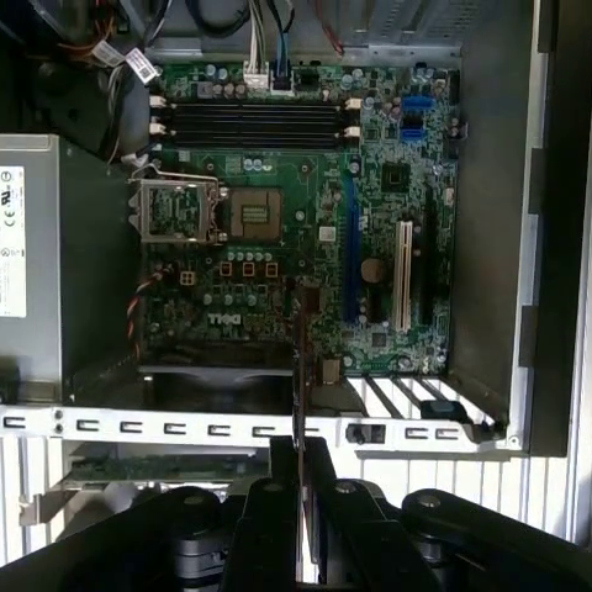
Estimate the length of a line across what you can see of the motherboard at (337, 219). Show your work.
Real size: about 24.4 cm
Endpoints: (142, 206), (453, 228)
Size in pixels = sqrt((453 - 142)^2 + (228 - 206)^2) = 312 px
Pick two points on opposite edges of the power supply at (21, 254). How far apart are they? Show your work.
Real size: about 13.6 cm
Endpoints: (16, 135), (28, 397)
Size in pixels = sqrt((28 - 16)^2 + (397 - 135)^2) = 262 px
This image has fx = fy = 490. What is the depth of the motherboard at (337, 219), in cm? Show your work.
Depth = focal length * real size / size in pixels = 490 * 24.4 / 312 = 38.3 cm
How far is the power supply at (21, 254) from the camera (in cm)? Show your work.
Depth = focal length * real size / size in pixels = 490 * 13.6 / 262 = 25.4 cm
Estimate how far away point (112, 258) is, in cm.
33.1
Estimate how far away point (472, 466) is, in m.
0.414
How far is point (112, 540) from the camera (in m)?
0.092
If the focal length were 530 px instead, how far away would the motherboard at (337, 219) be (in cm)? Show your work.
Depth = focal length * real size / size in pixels = 530 * 24.4 / 312 = 41.4 cm
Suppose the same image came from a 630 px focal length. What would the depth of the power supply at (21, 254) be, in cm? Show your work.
Depth = focal length * real size / size in pixels = 630 * 13.6 / 262 = 32.7 cm
